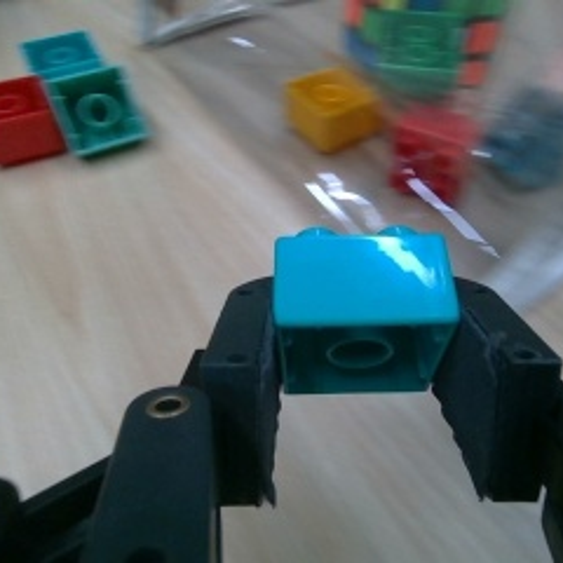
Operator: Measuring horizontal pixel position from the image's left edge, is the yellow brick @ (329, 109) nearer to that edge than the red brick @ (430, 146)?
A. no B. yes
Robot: B.
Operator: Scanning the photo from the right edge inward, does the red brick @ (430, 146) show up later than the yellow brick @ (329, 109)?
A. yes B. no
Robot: B.
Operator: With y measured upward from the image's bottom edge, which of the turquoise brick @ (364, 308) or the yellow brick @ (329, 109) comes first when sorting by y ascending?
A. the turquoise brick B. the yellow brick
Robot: A.
